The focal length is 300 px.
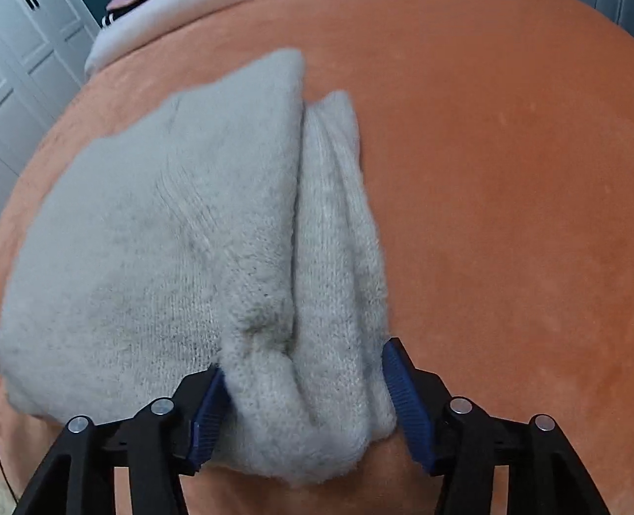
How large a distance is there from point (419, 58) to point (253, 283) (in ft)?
0.96

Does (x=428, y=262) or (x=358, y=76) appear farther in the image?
(x=358, y=76)

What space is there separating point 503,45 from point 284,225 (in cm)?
37.9

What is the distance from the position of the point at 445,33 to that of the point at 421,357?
38.0 cm

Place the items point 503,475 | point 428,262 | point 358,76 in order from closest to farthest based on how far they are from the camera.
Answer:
point 503,475, point 428,262, point 358,76

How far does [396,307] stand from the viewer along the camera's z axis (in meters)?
0.14

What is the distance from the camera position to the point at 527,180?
0.16 m

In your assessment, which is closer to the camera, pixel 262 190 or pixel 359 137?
pixel 262 190

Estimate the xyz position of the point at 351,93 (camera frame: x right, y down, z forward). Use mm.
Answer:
(31, -144, 239)

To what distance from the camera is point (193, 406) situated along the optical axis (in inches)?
2.90

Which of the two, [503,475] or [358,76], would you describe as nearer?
[503,475]

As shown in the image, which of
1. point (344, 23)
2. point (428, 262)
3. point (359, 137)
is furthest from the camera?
point (344, 23)

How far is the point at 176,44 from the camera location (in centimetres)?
50.3

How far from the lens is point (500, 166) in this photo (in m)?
0.17

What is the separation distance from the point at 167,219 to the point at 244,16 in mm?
597

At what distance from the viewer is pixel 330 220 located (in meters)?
0.12

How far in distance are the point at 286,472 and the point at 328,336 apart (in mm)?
50

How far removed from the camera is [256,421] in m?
0.08

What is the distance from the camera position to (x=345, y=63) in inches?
10.70

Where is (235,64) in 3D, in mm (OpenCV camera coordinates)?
(-105, -256, 335)

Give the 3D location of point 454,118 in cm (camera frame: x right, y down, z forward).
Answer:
(10.5, -10.7, 19.9)

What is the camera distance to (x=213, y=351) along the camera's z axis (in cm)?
11.0

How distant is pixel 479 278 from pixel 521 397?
0.06m
